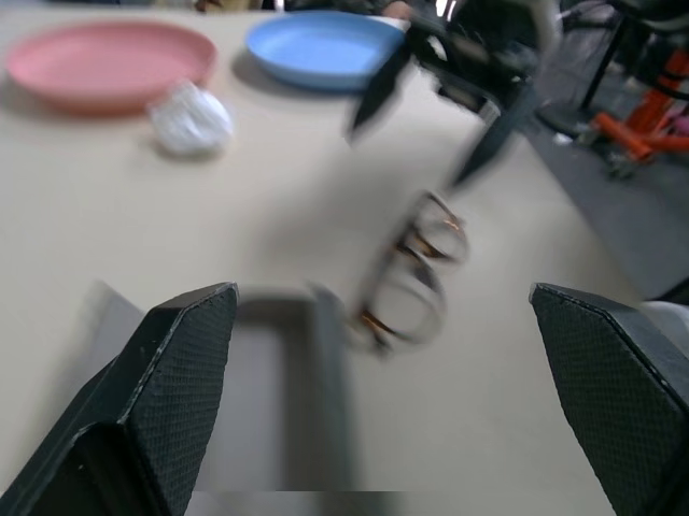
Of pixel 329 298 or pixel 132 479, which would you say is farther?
pixel 329 298

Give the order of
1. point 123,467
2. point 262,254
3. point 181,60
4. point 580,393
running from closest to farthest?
1. point 123,467
2. point 580,393
3. point 262,254
4. point 181,60

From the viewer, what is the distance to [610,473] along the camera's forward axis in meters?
0.072

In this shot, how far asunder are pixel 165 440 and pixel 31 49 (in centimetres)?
51.0

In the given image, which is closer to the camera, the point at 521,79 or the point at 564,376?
the point at 564,376

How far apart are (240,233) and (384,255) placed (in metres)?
0.094

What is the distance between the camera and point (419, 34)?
24.3 centimetres

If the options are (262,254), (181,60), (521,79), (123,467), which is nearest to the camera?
(123,467)

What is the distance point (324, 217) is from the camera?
0.288m

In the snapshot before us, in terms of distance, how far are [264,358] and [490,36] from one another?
20.8 cm

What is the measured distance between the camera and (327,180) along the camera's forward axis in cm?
32.1

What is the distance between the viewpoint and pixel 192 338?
7.6cm

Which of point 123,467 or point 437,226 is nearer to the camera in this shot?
point 123,467

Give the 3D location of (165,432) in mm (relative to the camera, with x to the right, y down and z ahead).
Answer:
(-27, 26, 65)

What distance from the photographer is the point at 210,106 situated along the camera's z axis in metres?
0.332

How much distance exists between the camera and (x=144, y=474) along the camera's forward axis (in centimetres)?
6.0

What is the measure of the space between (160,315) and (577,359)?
0.079 m

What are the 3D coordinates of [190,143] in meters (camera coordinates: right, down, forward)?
(-0.118, -0.091, 0.324)

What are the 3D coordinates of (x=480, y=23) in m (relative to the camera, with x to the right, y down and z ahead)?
(0.074, -0.129, 0.227)

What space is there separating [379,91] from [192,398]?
0.230 metres

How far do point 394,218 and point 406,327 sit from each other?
0.292 ft

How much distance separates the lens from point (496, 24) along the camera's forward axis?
0.224 meters

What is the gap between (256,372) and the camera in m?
0.205
